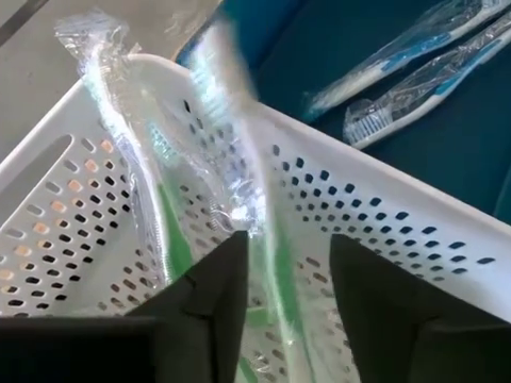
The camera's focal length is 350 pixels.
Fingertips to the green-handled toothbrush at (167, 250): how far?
0.046 meters

